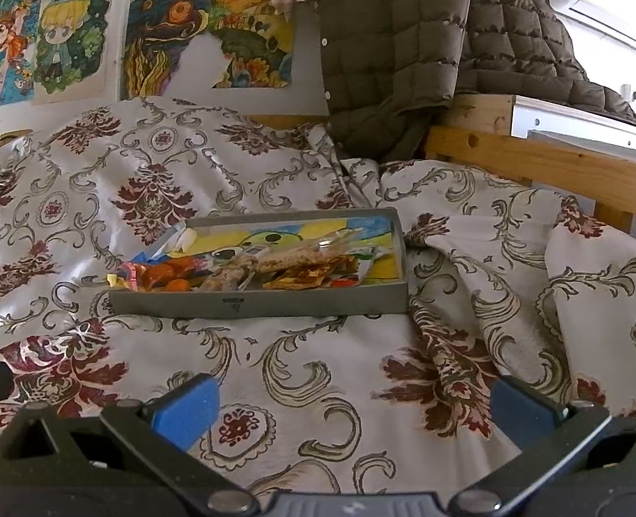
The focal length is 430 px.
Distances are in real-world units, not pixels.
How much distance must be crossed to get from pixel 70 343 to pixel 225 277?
0.639 feet

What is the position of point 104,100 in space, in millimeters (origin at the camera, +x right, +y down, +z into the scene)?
(-667, -490, 1133)

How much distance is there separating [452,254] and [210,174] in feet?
1.721

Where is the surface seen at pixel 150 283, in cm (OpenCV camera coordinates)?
(-20.9, 3.0, 50.0)

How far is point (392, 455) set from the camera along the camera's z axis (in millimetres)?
265

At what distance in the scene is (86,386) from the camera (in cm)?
32.7

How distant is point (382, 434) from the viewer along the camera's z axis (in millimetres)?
283

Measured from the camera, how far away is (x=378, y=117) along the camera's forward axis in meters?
0.892

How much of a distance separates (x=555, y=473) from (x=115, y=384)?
0.367m

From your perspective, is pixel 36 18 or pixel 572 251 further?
pixel 36 18

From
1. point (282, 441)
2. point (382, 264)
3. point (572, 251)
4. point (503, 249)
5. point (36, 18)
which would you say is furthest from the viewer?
point (36, 18)

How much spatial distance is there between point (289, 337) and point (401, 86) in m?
0.596

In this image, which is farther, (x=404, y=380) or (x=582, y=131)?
(x=582, y=131)

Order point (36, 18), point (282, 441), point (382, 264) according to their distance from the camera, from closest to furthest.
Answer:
point (282, 441), point (382, 264), point (36, 18)

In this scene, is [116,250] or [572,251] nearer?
[572,251]

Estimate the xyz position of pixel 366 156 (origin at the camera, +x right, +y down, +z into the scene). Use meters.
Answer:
(0.110, -0.235, 0.955)

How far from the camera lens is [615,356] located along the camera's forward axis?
0.242 meters

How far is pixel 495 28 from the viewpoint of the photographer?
0.786 m

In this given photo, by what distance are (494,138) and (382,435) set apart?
1.693 feet

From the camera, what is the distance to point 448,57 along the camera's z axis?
716 mm

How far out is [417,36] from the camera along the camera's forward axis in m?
0.744

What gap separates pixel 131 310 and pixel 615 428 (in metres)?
0.496

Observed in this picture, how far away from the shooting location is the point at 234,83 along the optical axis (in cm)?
121.1
